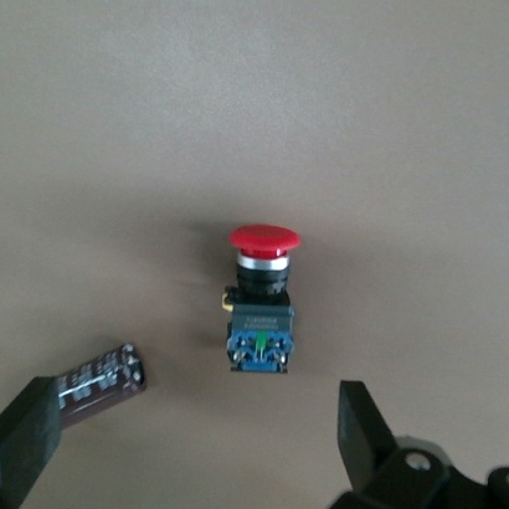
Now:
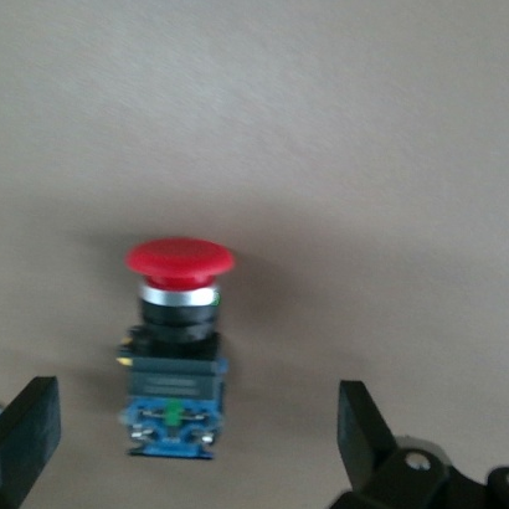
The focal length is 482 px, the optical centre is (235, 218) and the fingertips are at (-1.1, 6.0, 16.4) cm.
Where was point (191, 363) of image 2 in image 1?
[274, 308]
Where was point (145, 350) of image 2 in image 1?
[241, 300]
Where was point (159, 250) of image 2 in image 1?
[249, 231]
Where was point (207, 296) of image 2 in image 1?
[283, 263]
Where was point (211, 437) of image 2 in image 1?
[285, 358]
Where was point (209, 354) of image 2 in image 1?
[286, 302]
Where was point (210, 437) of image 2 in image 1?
[285, 358]
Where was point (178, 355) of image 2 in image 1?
[264, 303]
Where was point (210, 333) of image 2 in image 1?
[285, 289]
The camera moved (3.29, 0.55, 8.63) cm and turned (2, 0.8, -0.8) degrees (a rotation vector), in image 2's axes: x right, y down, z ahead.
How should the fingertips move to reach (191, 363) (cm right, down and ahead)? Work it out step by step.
Same point in image 1: (274, 308)
Lens distortion: small
Corrected for the turn = (274, 308) rotated by (-2, -0.8, 0.8) degrees = (266, 326)
Disparity in x = 266 - 191 = 75 px
Pixels from centre = 266 - 235 = 31 px
Depth = (focal length × move right - pixels from centre × move ahead) / disparity = (482 × 3.29 - 31 × 8.63) / 75 = (1585.78 - 267.53) / 75 = 1318.25 / 75 = 17.6 cm
Right of the camera = (x - centre x) × depth / focal length = (191 - 235) × 17.6 / 482 = -1.6 cm
Down from the camera = (y - centre y) × depth / focal length = (363 - 218) × 17.6 / 482 = 5.3 cm
From the fingertips = (right, down, depth) - fingertips = (-1.6, 5.3, 17.6) - (-1.1, 6.0, 16.4) = (-0.5, -0.7, 1.2) cm
Between the fingers? maybe
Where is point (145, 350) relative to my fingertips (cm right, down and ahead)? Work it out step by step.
Same point in image 1: (241, 300)
Lens distortion: small
Corrected for the turn = (241, 300) rotated by (-2, -0.8, 0.8) degrees = (233, 317)
Disparity in x = 233 - 145 = 88 px
Pixels from centre = 233 - 235 = -2 px
Depth = (focal length × move right - pixels from centre × move ahead) / disparity = (482 × 3.29 - (-2) × 8.63) / 88 = (1585.78 - (-17.26)) / 88 = 1603.04 / 88 = 18.2 cm
Right of the camera = (x - centre x) × depth / focal length = (145 - 235) × 18.2 / 482 = -3.4 cm
Down from the camera = (y - centre y) × depth / focal length = (350 - 218) × 18.2 / 482 = 5.0 cm
From the fingertips = (right, down, depth) - fingertips = (-3.4, 5.0, 18.2) - (-1.1, 6.0, 16.4) = (-2.3, -1.0, 1.8) cm
Between the fingers? no
